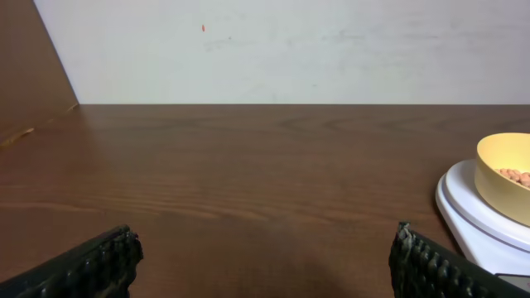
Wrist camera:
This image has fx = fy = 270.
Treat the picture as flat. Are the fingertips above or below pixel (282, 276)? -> above
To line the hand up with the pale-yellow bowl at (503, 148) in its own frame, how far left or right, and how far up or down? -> 26.7 cm to the right, 5.9 cm down
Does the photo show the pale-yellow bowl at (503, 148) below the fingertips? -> no
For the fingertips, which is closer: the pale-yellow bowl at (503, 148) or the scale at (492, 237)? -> the scale
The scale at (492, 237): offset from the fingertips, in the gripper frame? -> 21.7 cm to the right, 11.6 cm down, 12.2 cm forward
